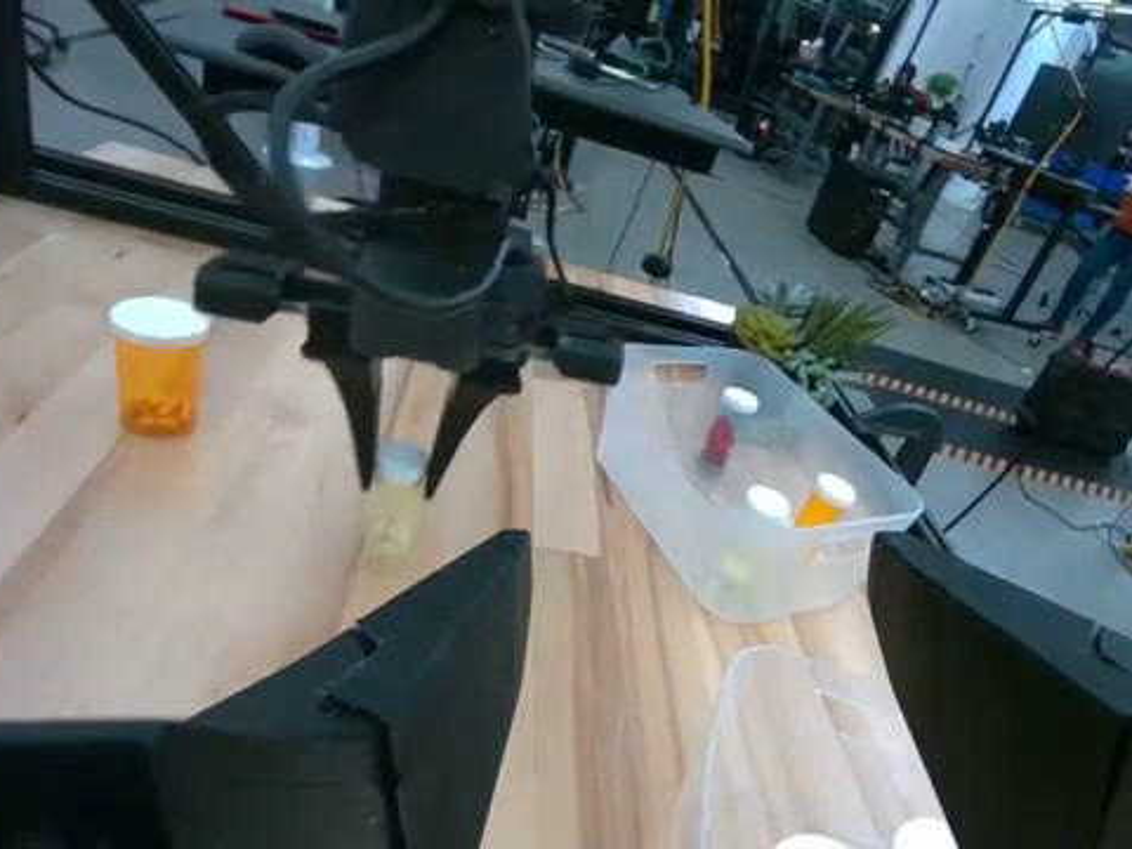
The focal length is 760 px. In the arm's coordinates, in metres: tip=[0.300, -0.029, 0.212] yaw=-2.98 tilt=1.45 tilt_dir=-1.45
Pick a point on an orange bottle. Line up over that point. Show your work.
Orange bottle: pixel (161, 362)
Where the gripper would land: below the image
Offset right in the image ~ -0.220 m
Offset up in the image ~ 0.277 m
Image right, in the arm's axes = (cos(yaw), sin(yaw)) = (cos(-2.98), sin(-2.98)) = (-0.987, -0.161)
Image up, in the arm's axes = (-sin(yaw), cos(yaw)) = (0.161, -0.987)
Move = offset right * image right + offset up * image up = -0.220 * (-0.987, -0.161) + 0.277 * (0.161, -0.987) = (0.262, -0.238) m
Goal = tip + move = (0.300, -0.029) + (0.262, -0.238) = (0.562, -0.267) m
Length of the move = sqrt(0.262**2 + (-0.238)**2) = 0.354 m
Lined up before moving (within 0.02 m)? 0.354 >= 0.02, so no
